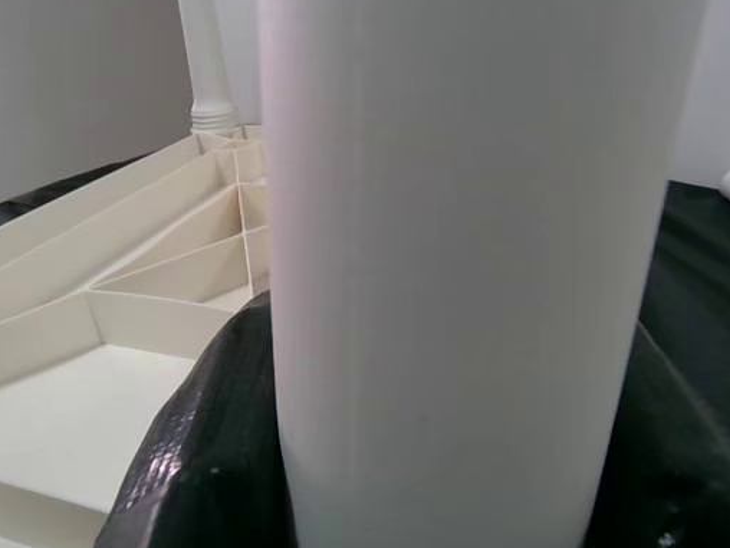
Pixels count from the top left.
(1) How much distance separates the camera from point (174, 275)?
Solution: 33.6 cm
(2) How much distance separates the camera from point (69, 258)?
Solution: 39.0 cm
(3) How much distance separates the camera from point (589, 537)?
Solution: 6.2 cm
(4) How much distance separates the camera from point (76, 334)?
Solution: 31.5 cm
